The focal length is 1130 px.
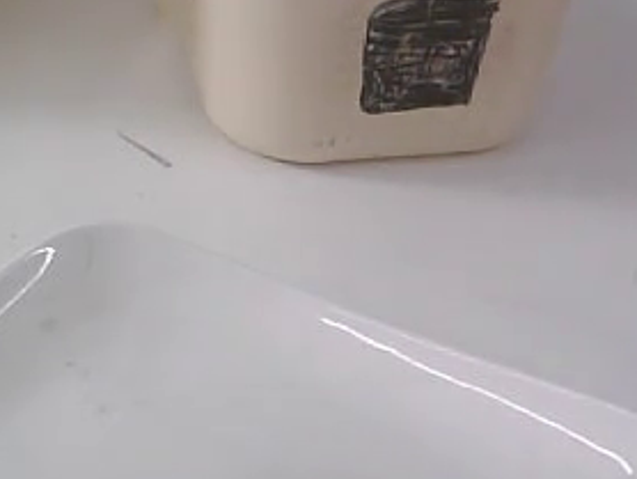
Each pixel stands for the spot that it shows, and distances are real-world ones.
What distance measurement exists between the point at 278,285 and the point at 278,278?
2.7 cm

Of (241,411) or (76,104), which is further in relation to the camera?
(76,104)

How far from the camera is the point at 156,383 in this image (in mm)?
378

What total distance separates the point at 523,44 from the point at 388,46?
58mm

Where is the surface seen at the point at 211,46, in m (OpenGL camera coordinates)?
(-0.045, 0.082, -0.483)

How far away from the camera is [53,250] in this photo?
41.8 centimetres

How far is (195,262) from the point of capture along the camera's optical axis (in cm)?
42.2

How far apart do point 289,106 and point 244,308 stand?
10.6 centimetres

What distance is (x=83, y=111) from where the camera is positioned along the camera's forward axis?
530 mm

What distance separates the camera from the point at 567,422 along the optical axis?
36.7 centimetres

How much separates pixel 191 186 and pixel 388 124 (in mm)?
89

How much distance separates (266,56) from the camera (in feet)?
1.50

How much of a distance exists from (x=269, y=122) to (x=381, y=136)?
0.164 feet

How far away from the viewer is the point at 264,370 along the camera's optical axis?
38.8 centimetres

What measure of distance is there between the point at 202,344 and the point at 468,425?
0.317 ft

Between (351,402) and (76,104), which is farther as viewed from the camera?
(76,104)

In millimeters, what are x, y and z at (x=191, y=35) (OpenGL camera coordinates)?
(-58, 93, -520)

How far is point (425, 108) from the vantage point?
486 mm

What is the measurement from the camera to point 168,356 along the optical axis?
15.33 inches

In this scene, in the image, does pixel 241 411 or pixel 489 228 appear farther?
pixel 489 228

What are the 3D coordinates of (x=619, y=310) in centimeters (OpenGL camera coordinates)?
(11.5, -2.7, -43.3)
